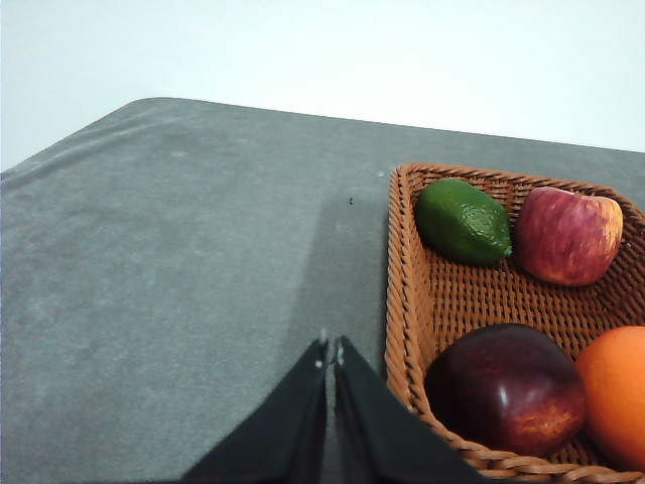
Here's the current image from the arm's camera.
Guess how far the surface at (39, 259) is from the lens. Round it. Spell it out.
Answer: Thirty-four centimetres.
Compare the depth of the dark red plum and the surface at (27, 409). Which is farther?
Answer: The surface at (27, 409).
